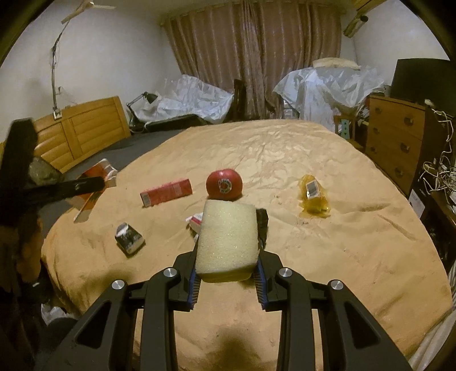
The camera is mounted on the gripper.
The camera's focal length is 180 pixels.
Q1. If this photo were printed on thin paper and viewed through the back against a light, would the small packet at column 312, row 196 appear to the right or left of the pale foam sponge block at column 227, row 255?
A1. left

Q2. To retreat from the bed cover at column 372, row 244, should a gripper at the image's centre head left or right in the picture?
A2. left

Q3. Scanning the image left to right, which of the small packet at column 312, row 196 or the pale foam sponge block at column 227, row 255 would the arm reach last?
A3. the small packet

